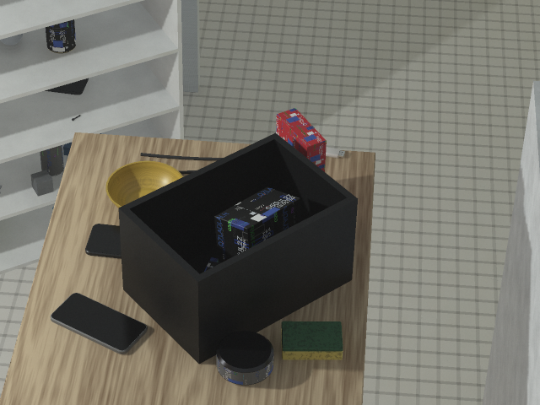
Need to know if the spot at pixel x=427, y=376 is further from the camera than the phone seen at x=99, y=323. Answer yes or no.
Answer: Yes.
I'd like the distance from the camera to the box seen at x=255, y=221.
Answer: 7.8 ft.
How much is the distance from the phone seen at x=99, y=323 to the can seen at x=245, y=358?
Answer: 0.8 ft.
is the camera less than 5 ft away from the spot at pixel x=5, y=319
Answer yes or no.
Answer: No.
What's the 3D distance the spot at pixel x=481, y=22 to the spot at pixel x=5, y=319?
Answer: 5.7 ft.
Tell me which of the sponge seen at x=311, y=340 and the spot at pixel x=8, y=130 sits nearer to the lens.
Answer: The sponge seen at x=311, y=340.
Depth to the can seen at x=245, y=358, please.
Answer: 7.7 ft.
